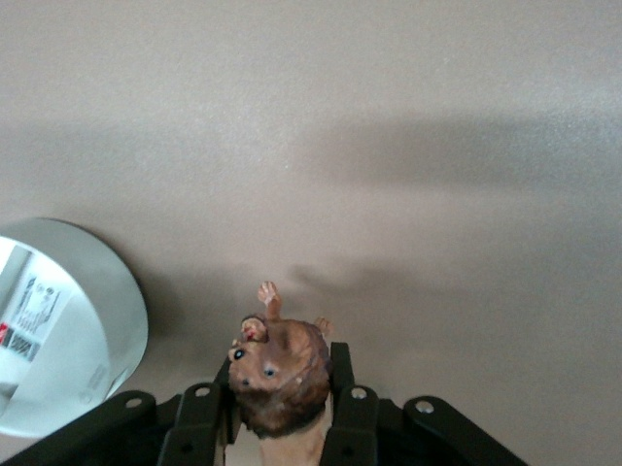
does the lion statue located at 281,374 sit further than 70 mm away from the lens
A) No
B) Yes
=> B
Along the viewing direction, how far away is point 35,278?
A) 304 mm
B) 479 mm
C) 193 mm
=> C
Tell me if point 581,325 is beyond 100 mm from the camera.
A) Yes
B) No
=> A
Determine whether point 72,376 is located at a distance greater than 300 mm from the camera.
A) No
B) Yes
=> A
